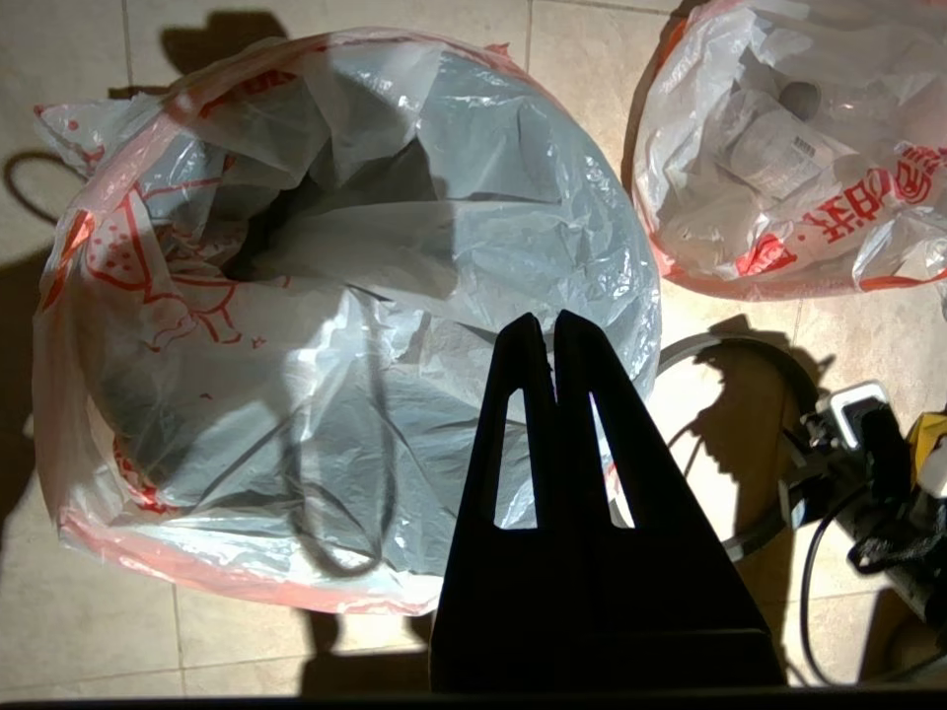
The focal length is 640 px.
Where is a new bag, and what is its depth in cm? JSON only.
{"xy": [333, 325], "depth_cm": 34.8}
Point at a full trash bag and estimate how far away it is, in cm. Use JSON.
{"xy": [827, 148], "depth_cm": 41.7}
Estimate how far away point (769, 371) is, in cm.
65.8
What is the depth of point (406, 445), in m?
0.352
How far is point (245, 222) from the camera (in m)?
0.334
